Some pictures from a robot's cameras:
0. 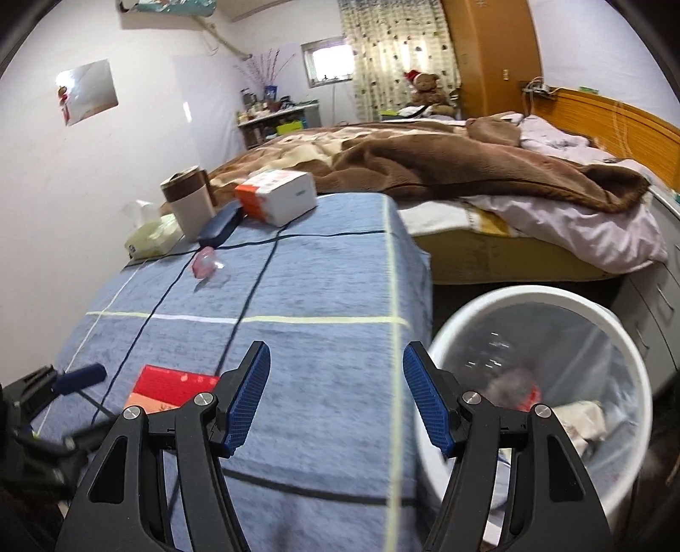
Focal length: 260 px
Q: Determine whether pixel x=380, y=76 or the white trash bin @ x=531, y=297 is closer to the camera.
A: white trash bin @ x=531, y=297
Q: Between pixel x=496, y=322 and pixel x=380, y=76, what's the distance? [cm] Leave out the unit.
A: 262.1
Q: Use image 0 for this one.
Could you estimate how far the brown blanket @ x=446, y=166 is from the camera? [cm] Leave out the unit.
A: 55.8
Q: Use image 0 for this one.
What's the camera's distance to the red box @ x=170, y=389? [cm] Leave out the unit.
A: 18.7
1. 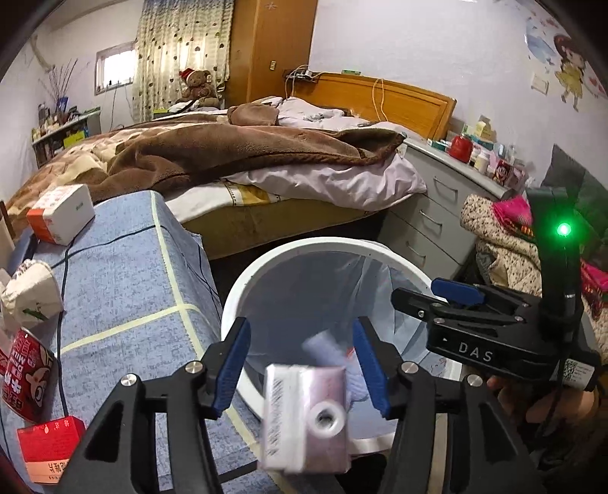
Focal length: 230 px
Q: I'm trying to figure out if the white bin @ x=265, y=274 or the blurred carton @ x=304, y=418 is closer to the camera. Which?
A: blurred carton
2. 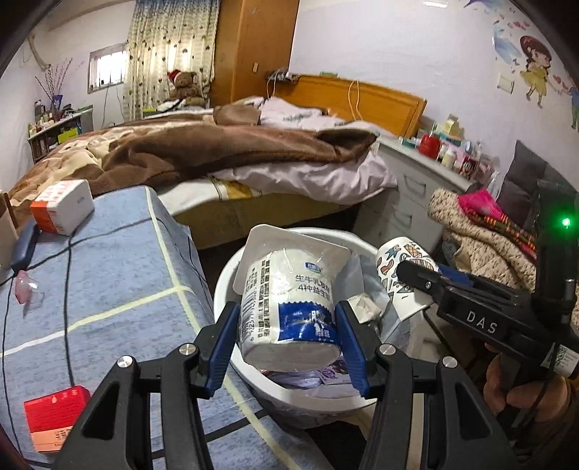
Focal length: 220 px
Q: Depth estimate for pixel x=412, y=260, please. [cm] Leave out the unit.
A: 17.0
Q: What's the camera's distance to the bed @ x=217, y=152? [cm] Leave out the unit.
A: 58.8
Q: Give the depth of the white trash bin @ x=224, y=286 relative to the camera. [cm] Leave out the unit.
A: 22.6
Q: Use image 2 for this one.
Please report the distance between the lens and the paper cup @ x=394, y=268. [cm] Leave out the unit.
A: 18.3
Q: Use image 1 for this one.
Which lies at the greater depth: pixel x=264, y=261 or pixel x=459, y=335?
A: pixel x=264, y=261
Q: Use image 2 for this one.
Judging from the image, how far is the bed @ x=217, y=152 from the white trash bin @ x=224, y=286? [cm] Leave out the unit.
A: 50.5
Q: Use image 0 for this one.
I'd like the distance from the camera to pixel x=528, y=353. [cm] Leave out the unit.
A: 21.9
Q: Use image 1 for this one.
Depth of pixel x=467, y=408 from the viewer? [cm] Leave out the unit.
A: 4.9
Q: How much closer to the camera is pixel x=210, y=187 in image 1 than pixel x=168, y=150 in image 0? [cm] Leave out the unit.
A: 78.6
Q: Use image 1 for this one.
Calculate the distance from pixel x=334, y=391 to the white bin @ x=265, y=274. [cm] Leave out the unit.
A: 15.8
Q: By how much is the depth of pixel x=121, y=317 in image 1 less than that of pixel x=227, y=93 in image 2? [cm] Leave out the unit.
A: 146.1
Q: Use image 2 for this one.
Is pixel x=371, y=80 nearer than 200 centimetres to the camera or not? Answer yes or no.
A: yes
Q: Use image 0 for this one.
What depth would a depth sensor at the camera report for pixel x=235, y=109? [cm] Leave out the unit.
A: 202.2
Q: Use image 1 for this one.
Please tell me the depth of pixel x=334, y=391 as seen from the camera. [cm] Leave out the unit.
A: 10.9
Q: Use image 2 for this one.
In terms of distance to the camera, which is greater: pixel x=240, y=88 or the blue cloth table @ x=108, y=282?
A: pixel x=240, y=88
